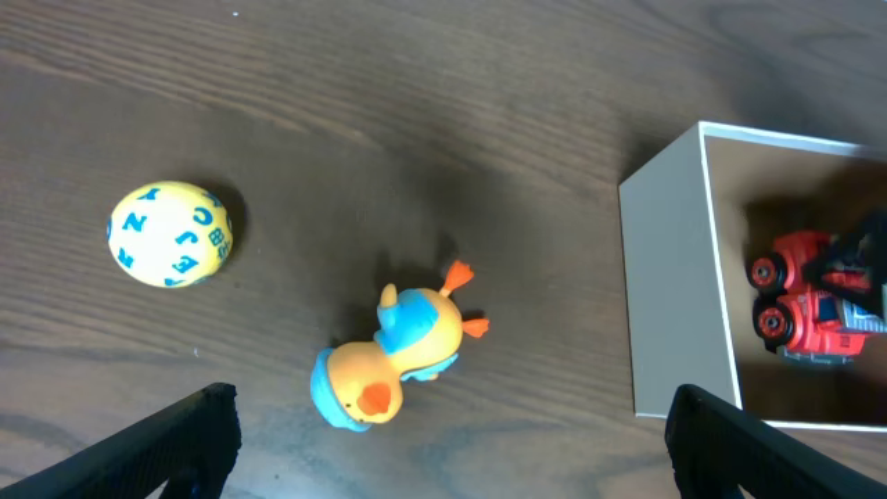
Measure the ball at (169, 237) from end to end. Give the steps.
True span ≈ 6.1 cm
Opposite edges: (169, 182), (169, 286)
Span in the image = 286 − 182 = 104 px
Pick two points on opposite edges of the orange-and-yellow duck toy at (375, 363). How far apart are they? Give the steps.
True span ≈ 12.4 cm
Opposite edges: (321, 414), (473, 274)
Span in the image = √((473 − 321)² + (414 − 274)²) = 207 px
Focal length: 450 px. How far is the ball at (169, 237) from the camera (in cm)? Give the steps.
Depth = focal length × true span / span in the image = 450 × 6.1 / 104 = 26.4 cm
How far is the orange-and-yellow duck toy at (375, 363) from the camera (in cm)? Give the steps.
Depth = focal length × true span / span in the image = 450 × 12.4 / 207 = 27.0 cm
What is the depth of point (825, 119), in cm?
45.5
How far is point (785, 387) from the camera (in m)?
0.35
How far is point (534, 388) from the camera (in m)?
0.32
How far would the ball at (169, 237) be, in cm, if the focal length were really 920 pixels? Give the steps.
Depth = focal length × true span / span in the image = 920 × 6.1 / 104 = 54.0 cm
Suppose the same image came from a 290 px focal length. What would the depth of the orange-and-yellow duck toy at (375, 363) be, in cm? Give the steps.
Depth = focal length × true span / span in the image = 290 × 12.4 / 207 = 17.4 cm
